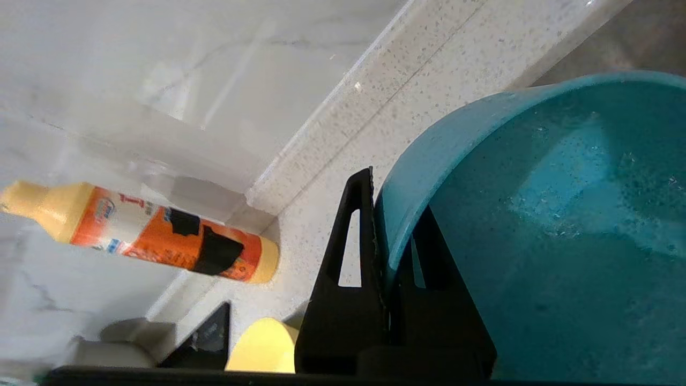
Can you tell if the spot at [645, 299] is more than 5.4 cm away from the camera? yes
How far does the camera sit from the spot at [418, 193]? 8.8 cm
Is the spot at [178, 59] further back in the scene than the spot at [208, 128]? no
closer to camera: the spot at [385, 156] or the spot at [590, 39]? the spot at [590, 39]
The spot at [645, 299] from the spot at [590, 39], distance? 17.5 cm
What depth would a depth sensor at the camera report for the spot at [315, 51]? 31.3 cm
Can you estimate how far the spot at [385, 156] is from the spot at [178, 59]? 20.0 cm
